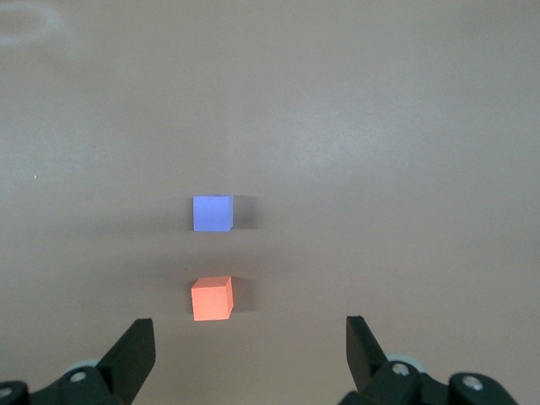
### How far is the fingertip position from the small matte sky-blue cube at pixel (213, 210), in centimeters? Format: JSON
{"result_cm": 40.1}

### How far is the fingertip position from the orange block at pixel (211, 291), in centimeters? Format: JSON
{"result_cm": 42.9}

